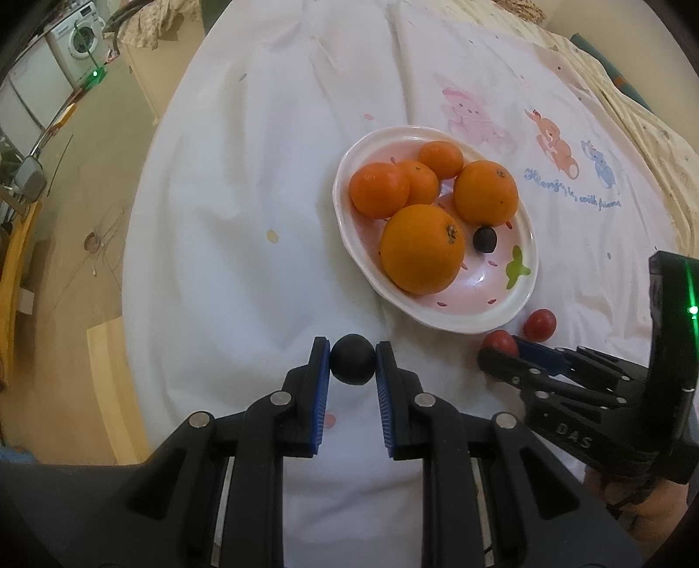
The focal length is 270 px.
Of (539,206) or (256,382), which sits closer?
(256,382)

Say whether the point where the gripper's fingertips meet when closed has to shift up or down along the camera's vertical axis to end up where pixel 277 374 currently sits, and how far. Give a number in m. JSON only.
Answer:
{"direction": "down", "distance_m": 0.024}

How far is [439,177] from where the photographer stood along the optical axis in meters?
0.22

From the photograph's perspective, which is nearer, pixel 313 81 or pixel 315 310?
pixel 315 310

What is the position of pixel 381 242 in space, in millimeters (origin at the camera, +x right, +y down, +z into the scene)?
(20, -26, 179)

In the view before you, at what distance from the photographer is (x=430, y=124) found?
0.850 ft

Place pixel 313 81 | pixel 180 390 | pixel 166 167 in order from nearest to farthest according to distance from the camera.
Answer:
pixel 180 390 < pixel 166 167 < pixel 313 81

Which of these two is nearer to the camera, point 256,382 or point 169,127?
point 256,382

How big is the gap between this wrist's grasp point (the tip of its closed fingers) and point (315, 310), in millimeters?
53

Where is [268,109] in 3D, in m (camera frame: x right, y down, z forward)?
(-0.075, -0.153, 0.197)

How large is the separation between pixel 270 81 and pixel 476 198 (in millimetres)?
228

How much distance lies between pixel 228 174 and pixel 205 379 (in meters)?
0.15

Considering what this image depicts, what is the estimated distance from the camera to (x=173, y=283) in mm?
155

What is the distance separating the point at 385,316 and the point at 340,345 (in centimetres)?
7.7

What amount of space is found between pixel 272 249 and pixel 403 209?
92 mm

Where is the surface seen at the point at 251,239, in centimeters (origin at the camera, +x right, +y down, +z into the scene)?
(-6.6, -2.8, 16.9)

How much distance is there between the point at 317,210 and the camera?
0.20 metres

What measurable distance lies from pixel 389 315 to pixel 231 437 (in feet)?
0.46

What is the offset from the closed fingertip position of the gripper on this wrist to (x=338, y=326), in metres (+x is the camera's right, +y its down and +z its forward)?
(-0.009, -0.004, 0.047)

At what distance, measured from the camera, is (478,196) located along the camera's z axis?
20.3 centimetres

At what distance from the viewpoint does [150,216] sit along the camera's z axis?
187 millimetres

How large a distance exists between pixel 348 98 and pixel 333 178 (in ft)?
0.40

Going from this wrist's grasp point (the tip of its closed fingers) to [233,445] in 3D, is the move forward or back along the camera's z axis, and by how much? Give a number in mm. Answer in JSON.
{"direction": "back", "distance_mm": 66}

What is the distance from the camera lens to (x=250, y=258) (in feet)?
0.55

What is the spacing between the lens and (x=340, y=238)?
0.635 ft

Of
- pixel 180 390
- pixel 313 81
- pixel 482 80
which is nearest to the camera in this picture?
pixel 180 390

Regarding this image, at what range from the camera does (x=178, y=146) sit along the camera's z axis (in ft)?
0.63
